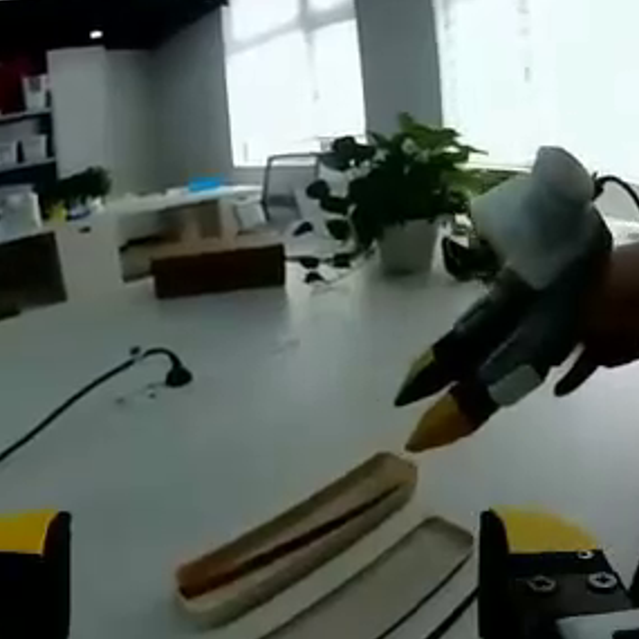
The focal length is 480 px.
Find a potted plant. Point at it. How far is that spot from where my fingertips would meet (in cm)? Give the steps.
Where the fingertips would meet: at (280, 481), depth: about 12.4 cm
Potted plant: at (406, 180), depth: about 102.3 cm
Ahead = object depth - fingertip depth = 102.3 - 12.4 = 89.9 cm
Right of the fingertips: about 26.6 cm
Down from the fingertips: about -31.6 cm
Distance = sqrt(ahead^2 + right^2 + down^2) = sqrt(89.9^2 + 26.6^2 + (-31.6)^2) = 98.9 cm
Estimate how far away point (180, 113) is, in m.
5.354
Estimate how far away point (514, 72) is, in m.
2.203
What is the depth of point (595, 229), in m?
0.225
